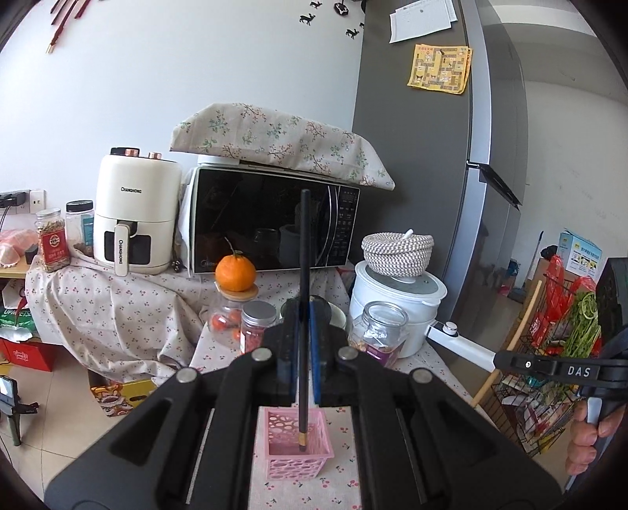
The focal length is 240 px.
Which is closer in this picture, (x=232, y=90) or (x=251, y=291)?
(x=251, y=291)

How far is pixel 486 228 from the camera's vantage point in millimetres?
563

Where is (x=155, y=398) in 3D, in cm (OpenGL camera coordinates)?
(-4.3, -4.4, -5.0)

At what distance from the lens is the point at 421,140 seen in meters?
0.659

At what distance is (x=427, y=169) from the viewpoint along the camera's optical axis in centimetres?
65.3

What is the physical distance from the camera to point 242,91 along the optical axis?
71.6cm

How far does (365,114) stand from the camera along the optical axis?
0.863 metres

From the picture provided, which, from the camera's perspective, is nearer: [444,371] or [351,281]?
[444,371]

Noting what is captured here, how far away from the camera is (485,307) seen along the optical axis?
889mm

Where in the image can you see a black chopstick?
(304, 251)

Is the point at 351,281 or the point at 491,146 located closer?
the point at 491,146

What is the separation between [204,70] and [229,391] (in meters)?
0.927

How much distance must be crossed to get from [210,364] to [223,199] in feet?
1.136

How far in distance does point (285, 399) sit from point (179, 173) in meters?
0.607

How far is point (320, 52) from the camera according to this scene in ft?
2.556

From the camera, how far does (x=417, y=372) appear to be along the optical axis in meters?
0.063

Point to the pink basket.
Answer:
(312,457)

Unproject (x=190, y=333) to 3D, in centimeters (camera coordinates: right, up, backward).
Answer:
(-29.2, -22.4, -54.5)

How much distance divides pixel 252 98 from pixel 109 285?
75.2 cm
